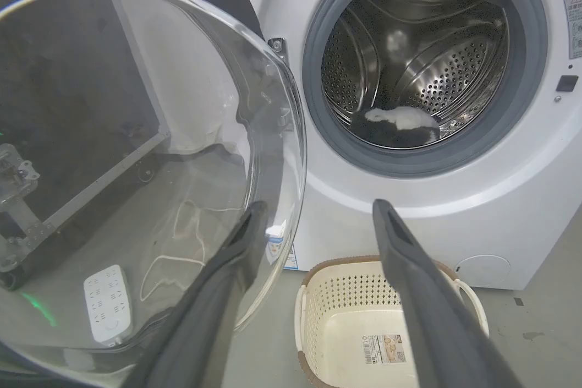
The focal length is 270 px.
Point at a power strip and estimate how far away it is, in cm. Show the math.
Location: (108, 302)
Edges: (87, 308), (128, 300)
Apparent size = √((128 - 87)² + (308 - 300)²) = 42 px
True size ≈ 10.4 cm
Depth = focal length × true size / apparent size = 270 × 10.4 / 42 = 66.9 cm
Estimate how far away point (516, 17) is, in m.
0.32
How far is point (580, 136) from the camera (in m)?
0.37
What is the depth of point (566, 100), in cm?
36.6
